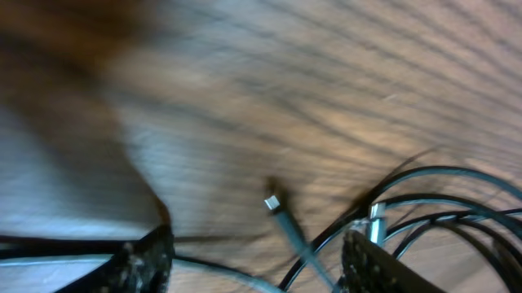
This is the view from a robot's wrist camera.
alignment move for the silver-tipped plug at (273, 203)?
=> Right 0.6 centimeters, then up 0.0 centimeters
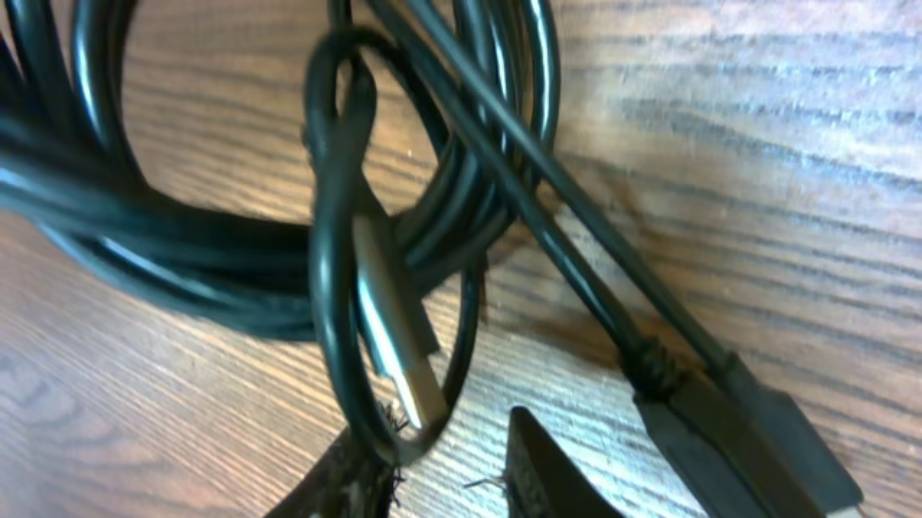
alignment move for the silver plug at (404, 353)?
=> Left 0.7 centimeters, then up 3.2 centimeters
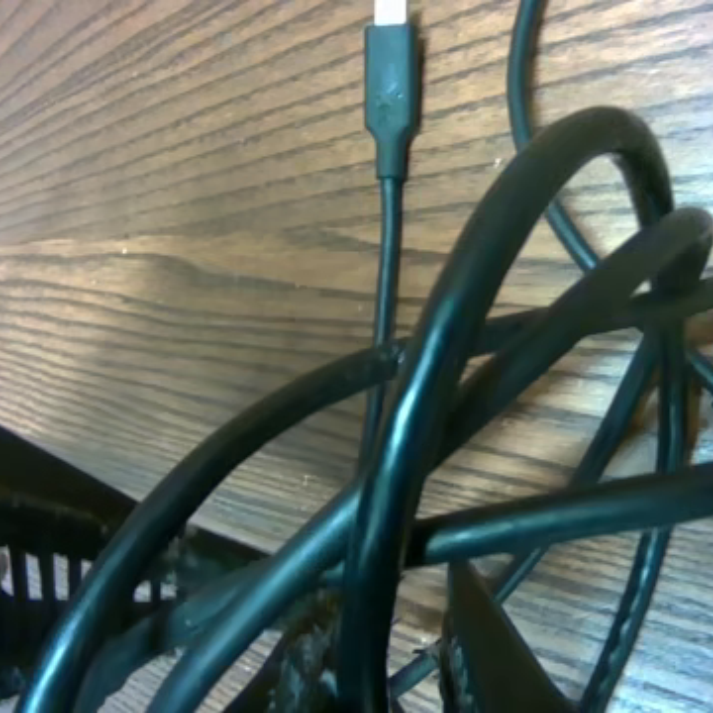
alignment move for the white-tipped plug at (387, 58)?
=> Left 0.7 centimeters, then up 7.2 centimeters
